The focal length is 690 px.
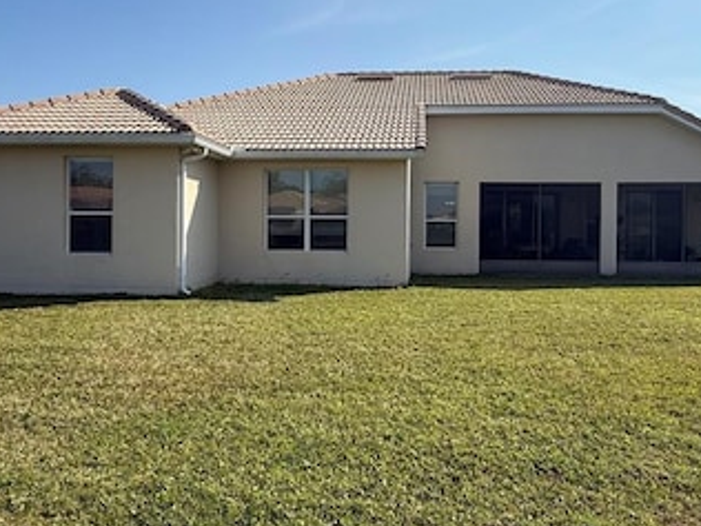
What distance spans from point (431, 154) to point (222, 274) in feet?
22.3

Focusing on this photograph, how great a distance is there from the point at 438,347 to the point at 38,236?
8.84 metres

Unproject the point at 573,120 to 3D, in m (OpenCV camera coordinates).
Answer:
(6.25, -3.98, 18.63)

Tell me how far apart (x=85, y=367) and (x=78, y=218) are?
651 centimetres

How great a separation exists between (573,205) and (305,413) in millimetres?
16003

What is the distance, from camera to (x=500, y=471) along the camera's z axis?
496 centimetres

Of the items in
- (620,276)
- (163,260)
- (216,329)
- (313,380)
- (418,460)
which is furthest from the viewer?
(620,276)

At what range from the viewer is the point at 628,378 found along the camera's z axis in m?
7.35

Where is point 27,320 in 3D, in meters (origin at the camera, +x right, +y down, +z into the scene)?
(-4.92, 0.86, 10.96)

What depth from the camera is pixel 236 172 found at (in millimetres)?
15953

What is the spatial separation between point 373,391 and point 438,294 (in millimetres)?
7599

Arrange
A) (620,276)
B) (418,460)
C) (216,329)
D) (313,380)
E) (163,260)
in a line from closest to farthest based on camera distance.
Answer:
1. (418,460)
2. (313,380)
3. (216,329)
4. (163,260)
5. (620,276)

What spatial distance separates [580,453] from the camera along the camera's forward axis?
5236 millimetres

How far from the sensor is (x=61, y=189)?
1367 cm

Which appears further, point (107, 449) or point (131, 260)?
point (131, 260)

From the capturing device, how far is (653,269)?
19.8m

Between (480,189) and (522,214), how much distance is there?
248cm

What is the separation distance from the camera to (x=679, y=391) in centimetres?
684

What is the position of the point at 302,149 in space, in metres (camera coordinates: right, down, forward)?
(-1.03, -2.52, 15.18)

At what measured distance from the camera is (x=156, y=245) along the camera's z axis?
1361 cm

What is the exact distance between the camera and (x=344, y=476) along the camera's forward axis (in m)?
4.92

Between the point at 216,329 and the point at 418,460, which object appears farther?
the point at 216,329

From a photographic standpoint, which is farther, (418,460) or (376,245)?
(376,245)
